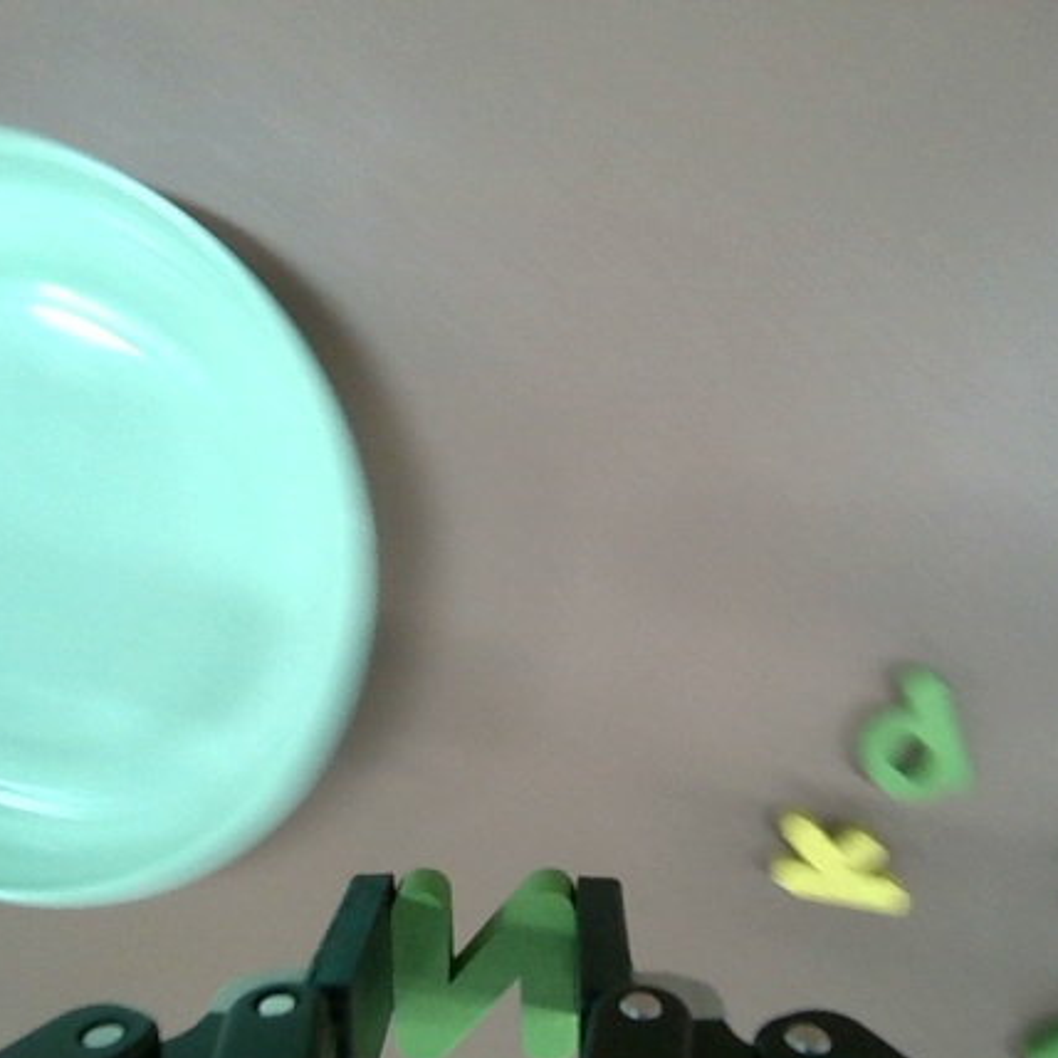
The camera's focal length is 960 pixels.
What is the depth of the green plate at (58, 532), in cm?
24.7
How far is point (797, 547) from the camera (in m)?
0.25
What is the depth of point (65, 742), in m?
0.28
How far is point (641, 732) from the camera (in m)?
0.27
